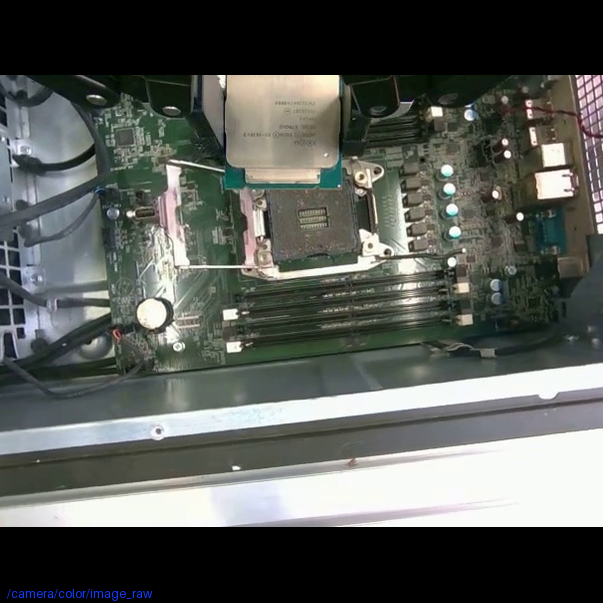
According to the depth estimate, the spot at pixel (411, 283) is 26.6 centimetres from the camera.
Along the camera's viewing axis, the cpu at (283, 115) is 14.1 centimetres out.
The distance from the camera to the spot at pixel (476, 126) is 26.5 centimetres.
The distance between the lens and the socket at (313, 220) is 26.5 centimetres.
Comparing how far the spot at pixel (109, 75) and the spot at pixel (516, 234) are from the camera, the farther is the spot at pixel (516, 234).
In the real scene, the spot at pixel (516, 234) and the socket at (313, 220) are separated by 14.0 centimetres, point to point.
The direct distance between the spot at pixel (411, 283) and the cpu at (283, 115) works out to 15.9 centimetres.
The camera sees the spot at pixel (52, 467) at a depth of 11.8 centimetres.
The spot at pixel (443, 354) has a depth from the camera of 24.8 centimetres.
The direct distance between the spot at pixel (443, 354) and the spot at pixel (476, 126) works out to 15.8 centimetres.
